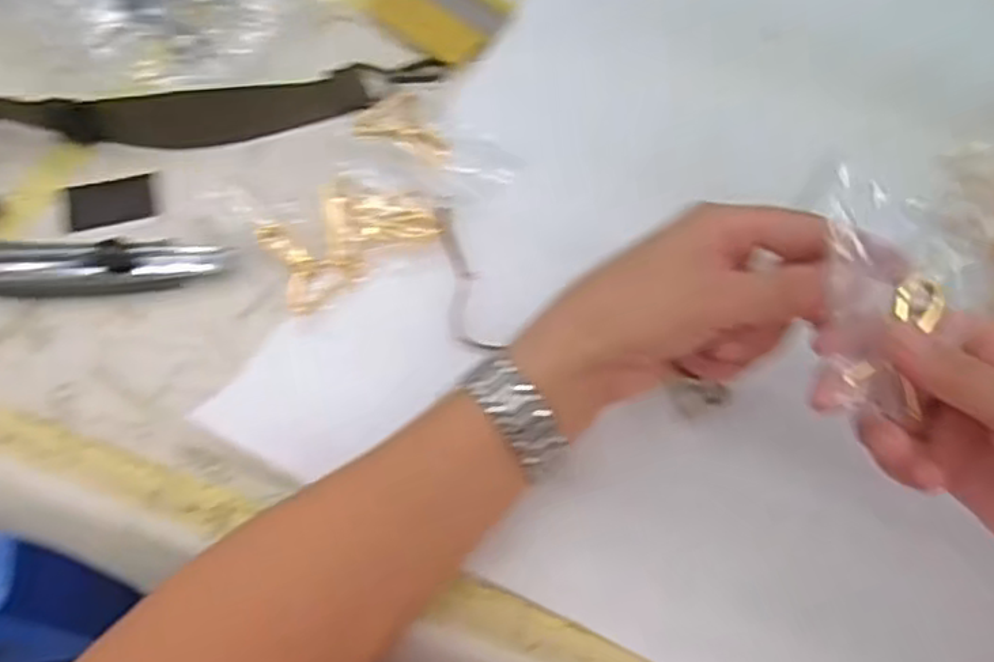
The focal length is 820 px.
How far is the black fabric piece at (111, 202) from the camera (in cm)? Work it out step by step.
Edge pixels: (66, 211), (155, 195)
True size ≈ 5.6 cm
Size in the image = √((155 - 66)² + (211 - 195)²) = 90 px
Distance from the camera = focal length × true size / size in the image = 820 × 5.6 / 90 = 51.0 cm
